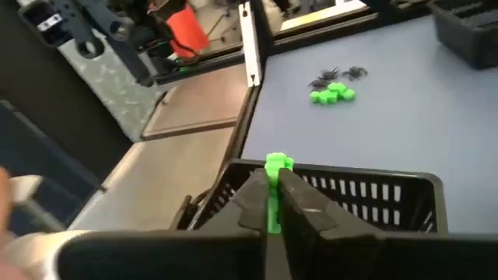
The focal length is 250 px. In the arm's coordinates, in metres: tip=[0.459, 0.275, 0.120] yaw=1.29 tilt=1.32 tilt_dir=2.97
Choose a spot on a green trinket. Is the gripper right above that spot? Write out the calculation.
Green trinket: at (275, 164)
Spot straight below the gripper: below the picture
Error right in the picture ≈ 0.004 m
Error up in the picture ≈ 0.004 m
Picture right, in the arm's axes = (cos(yaw), sin(yaw)) = (cos(1.29), sin(1.29)) = (0.277, 0.961)
Picture up, in the arm's axes = (-sin(yaw), cos(yaw)) = (-0.961, 0.277)
Move = error right × picture right + error up × picture up = 0.004 × (0.277, 0.961) + 0.004 × (-0.961, 0.277) = (-0.003, 0.005) m
New position = tip + move = (0.459, 0.275) + (-0.003, 0.005) = (0.456, 0.280) m
Distance to move = √((-0.003)² + 0.005²) = 0.006 m
Lined up (within 0.02 m)? 0.006 < 0.02, so yes
